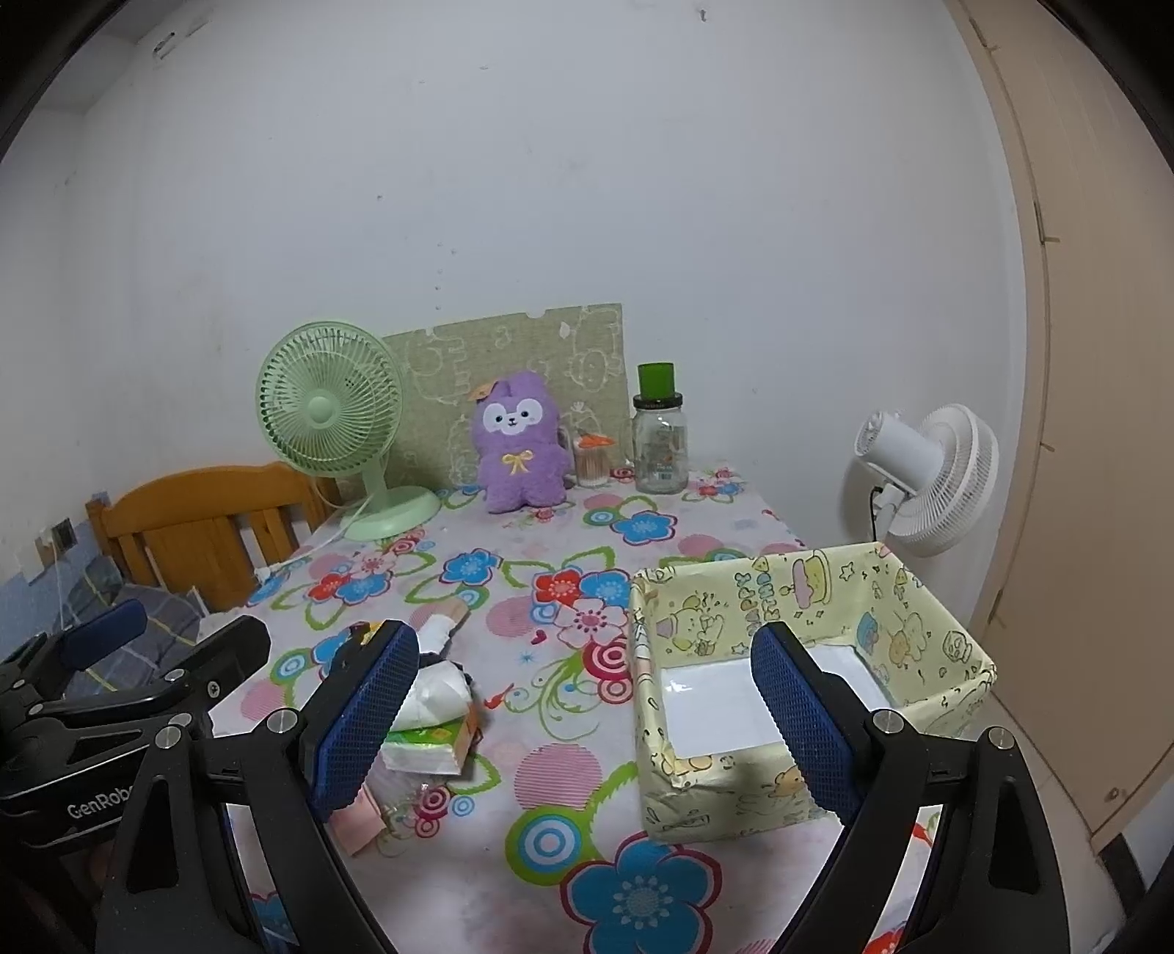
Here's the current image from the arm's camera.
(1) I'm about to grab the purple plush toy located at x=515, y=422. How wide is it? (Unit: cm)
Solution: About 12.3 centimetres
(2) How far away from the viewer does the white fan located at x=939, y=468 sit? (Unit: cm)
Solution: About 60.0 centimetres
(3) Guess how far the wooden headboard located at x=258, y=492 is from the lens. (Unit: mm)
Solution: About 735 millimetres
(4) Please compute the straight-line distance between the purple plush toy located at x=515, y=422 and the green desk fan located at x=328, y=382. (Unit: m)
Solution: About 0.280 metres
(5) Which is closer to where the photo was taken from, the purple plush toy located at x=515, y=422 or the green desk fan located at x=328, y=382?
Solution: The green desk fan
